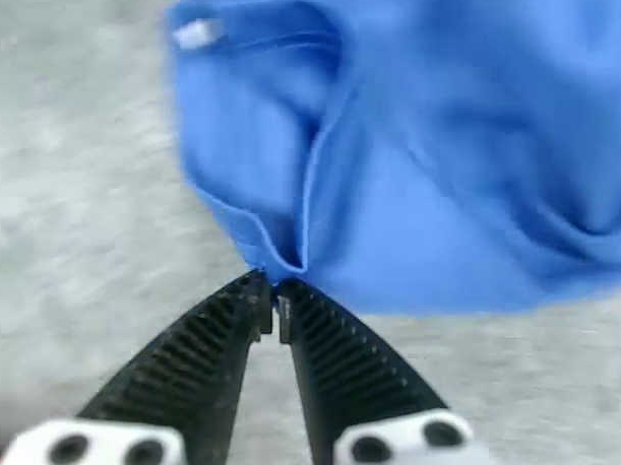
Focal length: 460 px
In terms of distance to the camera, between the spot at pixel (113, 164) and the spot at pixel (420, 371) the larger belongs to the spot at pixel (420, 371).
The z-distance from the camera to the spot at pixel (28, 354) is 20.3 cm.
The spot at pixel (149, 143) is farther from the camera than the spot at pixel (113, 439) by 8.6 cm.
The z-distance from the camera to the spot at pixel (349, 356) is 10.1 cm.
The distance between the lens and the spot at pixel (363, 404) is 8.8 cm.
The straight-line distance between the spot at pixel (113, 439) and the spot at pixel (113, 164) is 11.3 cm.
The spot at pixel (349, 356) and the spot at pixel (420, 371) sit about 12.5 cm from each other.
